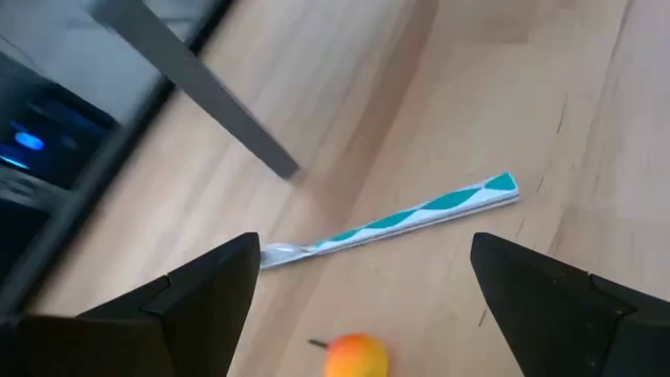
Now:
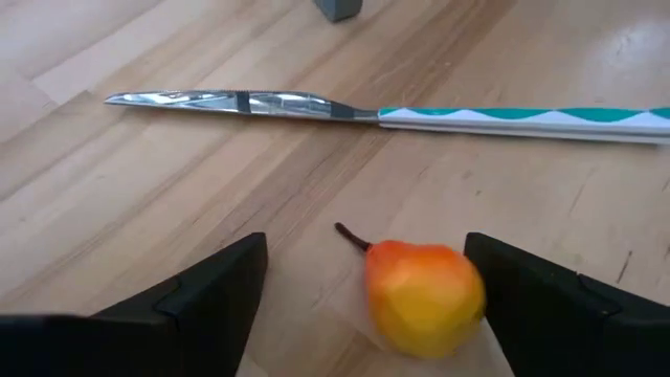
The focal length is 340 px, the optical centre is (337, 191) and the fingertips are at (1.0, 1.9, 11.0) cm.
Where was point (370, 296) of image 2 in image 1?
out of view
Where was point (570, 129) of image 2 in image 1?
[432, 219]
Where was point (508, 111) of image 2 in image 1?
[389, 220]
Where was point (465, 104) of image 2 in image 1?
[372, 215]
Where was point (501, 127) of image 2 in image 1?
[389, 232]
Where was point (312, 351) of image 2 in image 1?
out of view
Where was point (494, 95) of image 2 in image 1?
[391, 200]
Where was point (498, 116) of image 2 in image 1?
[383, 227]
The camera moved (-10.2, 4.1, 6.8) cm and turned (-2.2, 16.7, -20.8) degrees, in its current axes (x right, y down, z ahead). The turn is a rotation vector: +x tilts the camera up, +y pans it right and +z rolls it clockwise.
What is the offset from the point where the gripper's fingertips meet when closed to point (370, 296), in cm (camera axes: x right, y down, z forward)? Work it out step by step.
Same point in image 1: out of view, so can't triangulate
Depth by eye ≈ 9.7 cm
Right of the camera = (x - centre x) · depth / focal length = (370 - 337) · 9.7 / 340 = 0.9 cm
Down from the camera = (y - centre y) · depth / focal length = (296 - 191) · 9.7 / 340 = 3.0 cm
From the fingertips = (right, down, depth) - fingertips = (0.9, 3.0, 9.7) - (1.0, 1.9, 11.0) = (-0.1, 1.1, -1.3) cm
Would closing now pinch that exact spot? yes
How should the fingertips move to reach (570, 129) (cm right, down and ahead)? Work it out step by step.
Same point in image 1: (432, 219)
Lens distortion: small
Without the rotation = (432, 219) rotated by (2.2, -16.7, 20.8) degrees = (319, 219)
Parallax in x = 319 - 570 = -251 px
Pixels from centre = 319 - 337 = -18 px
Depth = (focal length · move right - pixels from centre · move ahead) / parallax = (340 · (-10.2) - (-18) · 6.8) / (-251) = (-3468 - (-122.4)) / (-251) = -3345.6 / (-251) = 13.3 cm
Right of the camera = (x - centre x) · depth / focal length = (570 - 337) · 13.3 / 340 = 9.1 cm
Down from the camera = (y - centre y) · depth / focal length = (129 - 191) · 13.3 / 340 = -2.4 cm
From the fingertips = (right, down, depth) - fingertips = (9.1, -2.4, 13.3) - (1.0, 1.9, 11.0) = (8.1, -4.3, 2.3) cm
Would closing now pinch that exact spot? no
